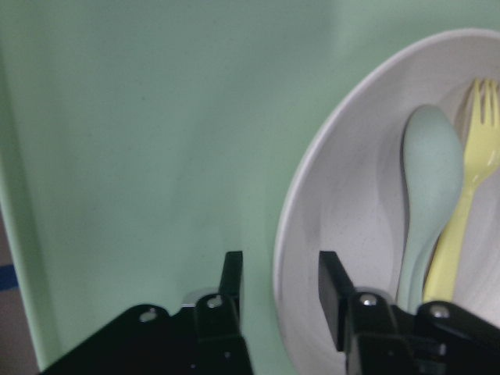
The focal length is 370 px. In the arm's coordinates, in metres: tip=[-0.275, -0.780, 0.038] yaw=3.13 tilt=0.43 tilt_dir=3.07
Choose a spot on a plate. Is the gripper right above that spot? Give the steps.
Plate: at (346, 206)
Where the gripper would land: (282, 275)
Error right in the image ≈ 0.052 m
Error up in the image ≈ 0.018 m
Image right, in the arm's axes = (cos(yaw), sin(yaw)) = (cos(3.13), sin(3.13)) = (-1.000, 0.012)
Image up, in the arm's axes = (-sin(yaw), cos(yaw)) = (-0.012, -1.000)
Move = error right * image right + error up * image up = 0.052 * (-1.000, 0.012) + 0.018 * (-0.012, -1.000) = (-0.052, -0.017) m
New position = tip + move = (-0.275, -0.780) + (-0.052, -0.017) = (-0.327, -0.797) m
Distance to move = sqrt((-0.052)^2 + (-0.017)^2) = 0.055 m
Lined up (within 0.02 m)? 0.055 >= 0.02, so no
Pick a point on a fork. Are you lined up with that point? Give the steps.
Fork: at (481, 155)
Where the gripper would land: (282, 275)
Error right in the image ≈ 0.115 m
Error up in the image ≈ 0.044 m
Image right, in the arm's axes = (cos(yaw), sin(yaw)) = (cos(3.13), sin(3.13)) = (-1.000, 0.012)
Image up, in the arm's axes = (-sin(yaw), cos(yaw)) = (-0.012, -1.000)
Move = error right * image right + error up * image up = 0.115 * (-1.000, 0.012) + 0.044 * (-0.012, -1.000) = (-0.116, -0.043) m
New position = tip + move = (-0.275, -0.780) + (-0.116, -0.043) = (-0.391, -0.823) m
Distance to move = sqrt((-0.116)^2 + (-0.043)^2) = 0.124 m
Lined up (within 0.02 m)? 0.124 >= 0.02, so no
